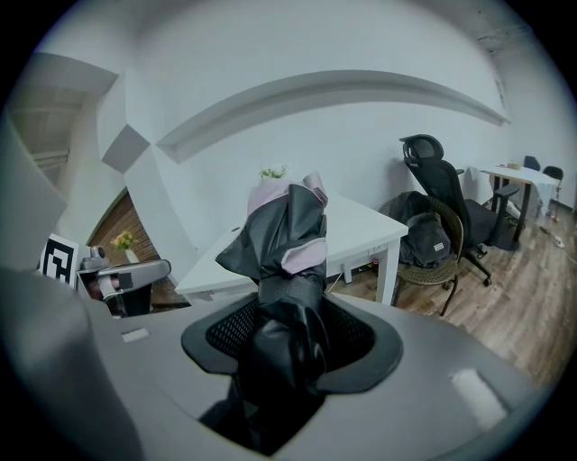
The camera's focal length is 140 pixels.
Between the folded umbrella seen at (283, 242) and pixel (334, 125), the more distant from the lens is pixel (334, 125).
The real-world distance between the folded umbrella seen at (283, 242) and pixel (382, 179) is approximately 102.8 cm.
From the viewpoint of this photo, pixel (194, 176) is 78.8 cm away.
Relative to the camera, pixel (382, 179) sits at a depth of 81.5 cm.
